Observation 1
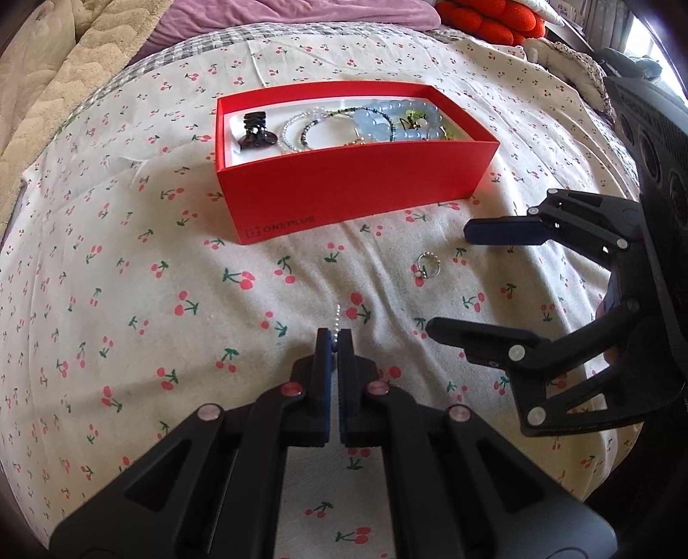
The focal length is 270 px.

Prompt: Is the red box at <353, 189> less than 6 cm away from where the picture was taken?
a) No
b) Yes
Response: a

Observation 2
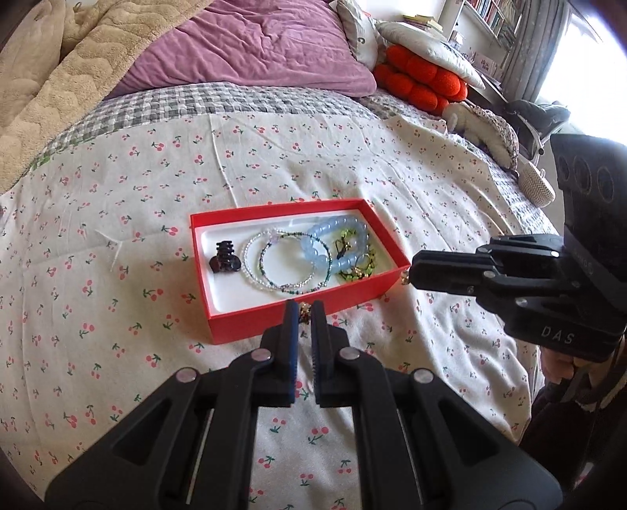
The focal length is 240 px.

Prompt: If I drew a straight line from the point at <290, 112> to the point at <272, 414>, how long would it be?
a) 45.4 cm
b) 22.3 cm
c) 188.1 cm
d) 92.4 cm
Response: a

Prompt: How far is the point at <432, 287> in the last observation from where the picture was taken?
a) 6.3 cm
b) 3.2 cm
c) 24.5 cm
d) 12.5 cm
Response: d

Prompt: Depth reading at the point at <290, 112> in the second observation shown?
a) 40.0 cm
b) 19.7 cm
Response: a

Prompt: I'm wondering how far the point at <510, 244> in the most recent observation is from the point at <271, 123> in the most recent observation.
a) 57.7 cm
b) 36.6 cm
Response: b

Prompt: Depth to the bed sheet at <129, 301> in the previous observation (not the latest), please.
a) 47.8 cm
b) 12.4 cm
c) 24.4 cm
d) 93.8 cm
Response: b

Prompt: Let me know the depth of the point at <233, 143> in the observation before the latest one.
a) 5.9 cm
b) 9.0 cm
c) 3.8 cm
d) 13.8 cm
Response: d

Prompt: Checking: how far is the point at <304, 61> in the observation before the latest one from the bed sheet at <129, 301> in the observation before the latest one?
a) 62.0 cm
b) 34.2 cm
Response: b

